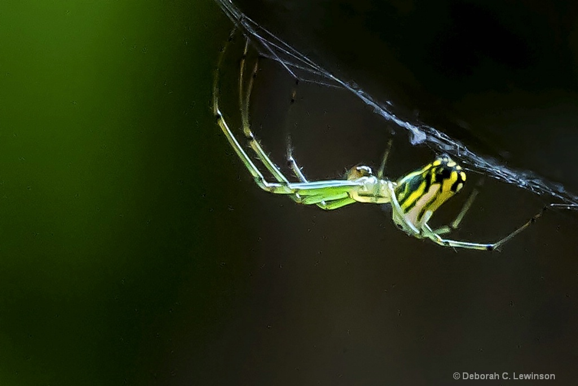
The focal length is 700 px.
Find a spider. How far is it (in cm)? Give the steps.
Pixel: (360, 178)
Edge pixels: (215, 115), (513, 237)
Size in the image = √((513 − 215)² + (237 − 115)²) = 322 px
Physical size ≈ 1.6 cm
Distance = focal length × physical size / size in the image = 700 × 1.6 / 322 = 3.5 cm
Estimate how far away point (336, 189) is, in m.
0.04
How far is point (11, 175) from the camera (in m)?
0.04
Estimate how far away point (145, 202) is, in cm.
3.9
